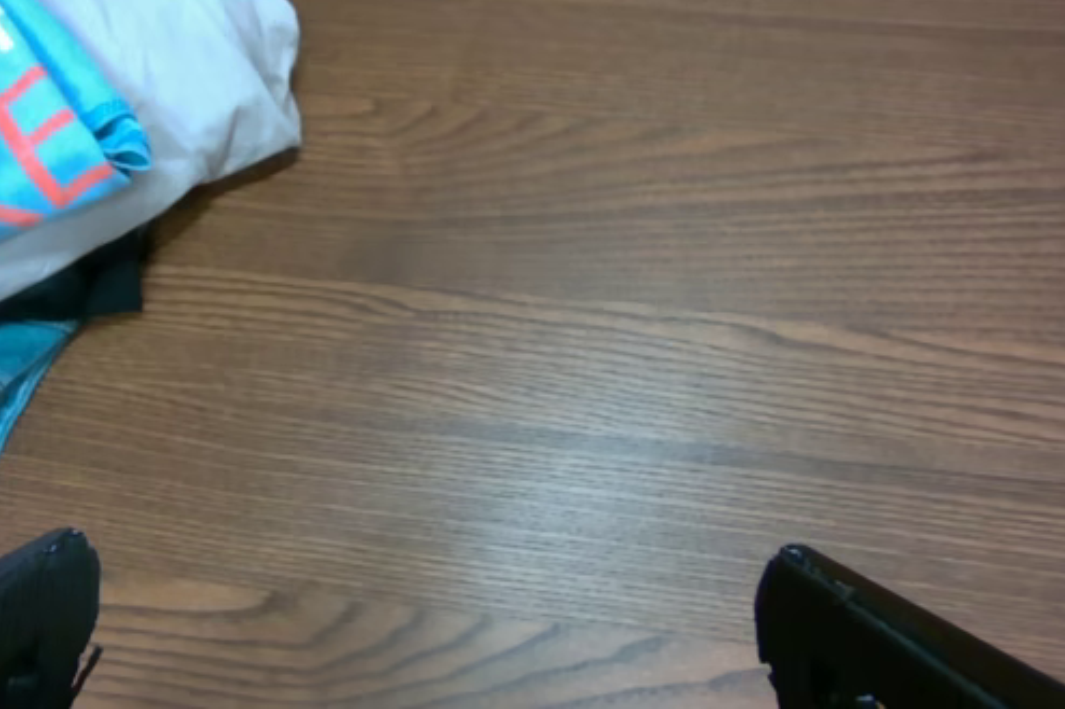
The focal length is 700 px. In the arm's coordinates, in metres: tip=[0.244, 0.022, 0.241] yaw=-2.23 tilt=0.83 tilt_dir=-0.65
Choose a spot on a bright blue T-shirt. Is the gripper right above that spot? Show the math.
Bright blue T-shirt: at (3, 141)
Where the gripper would land: (430, 590)
Gap right in the picture ≈ -0.176 m
Gap up in the picture ≈ 0.167 m
Picture right, in the arm's axes = (cos(yaw), sin(yaw)) = (cos(-2.23), sin(-2.23)) = (-0.612, -0.790)
Picture up, in the arm's axes = (-sin(yaw), cos(yaw)) = (0.790, -0.612)
Move = gap right * picture right + gap up * picture up = -0.176 * (-0.612, -0.790) + 0.167 * (0.790, -0.612) = (0.240, 0.037) m
Goal = tip + move = (0.244, 0.022) + (0.240, 0.037) = (0.484, 0.059) m
Distance to move = sqrt(0.240^2 + 0.037^2) = 0.243 m
Lined up (within 0.02 m)? 0.243 >= 0.02, so no
